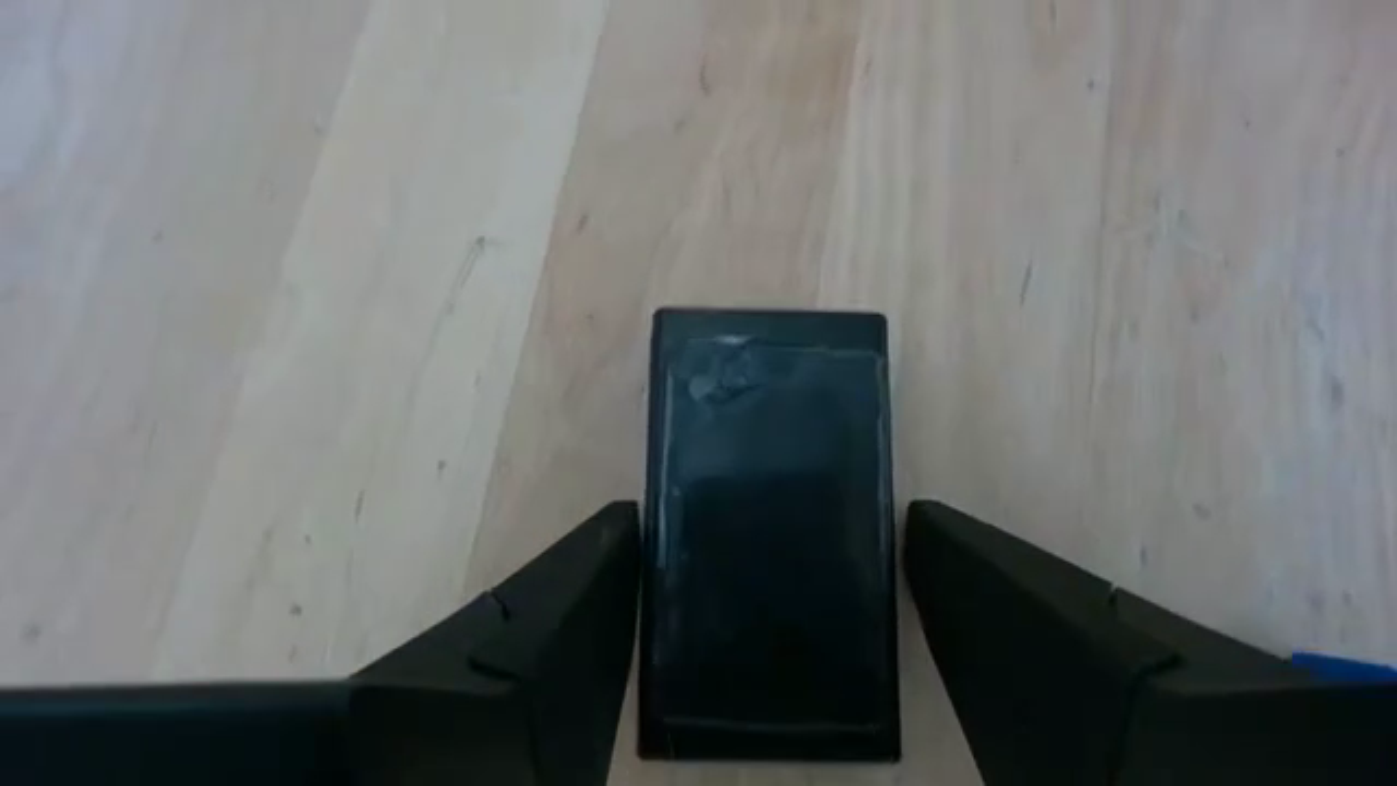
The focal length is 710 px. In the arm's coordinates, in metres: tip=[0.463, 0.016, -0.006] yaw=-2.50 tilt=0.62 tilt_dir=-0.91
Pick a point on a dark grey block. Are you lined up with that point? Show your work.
Dark grey block: pixel (769, 536)
Going straight down, the gripper lands at: (769, 523)
Error right in the picture ≈ -0.001 m
Error up in the picture ≈ -0.003 m
Picture right, in the arm's axes = (cos(yaw), sin(yaw)) = (cos(-2.50), sin(-2.50)) = (-0.801, -0.598)
Picture up, in the arm's axes = (-sin(yaw), cos(yaw)) = (0.598, -0.801)
Move = error right × picture right + error up × picture up = -0.001 × (-0.801, -0.598) + (-0.003) × (0.598, -0.801) = (-0.001, 0.003) m
Goal = tip + move = (0.463, 0.016) + (-0.001, 0.003) = (0.462, 0.019) m
Length of the move = √((-0.001)² + 0.003²) = 0.003 m
Lined up (within 0.02 m)? 0.003 < 0.02, so yes
